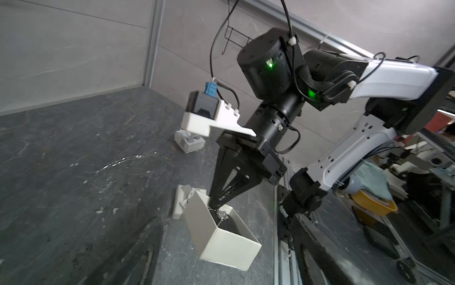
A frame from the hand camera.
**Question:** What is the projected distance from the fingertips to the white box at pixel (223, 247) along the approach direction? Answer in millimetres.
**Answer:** 33 mm.

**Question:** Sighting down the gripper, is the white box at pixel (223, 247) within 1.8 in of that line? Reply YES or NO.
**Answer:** NO.

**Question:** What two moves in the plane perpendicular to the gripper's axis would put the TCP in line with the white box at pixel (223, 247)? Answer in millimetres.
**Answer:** Left 4 mm / down 78 mm.

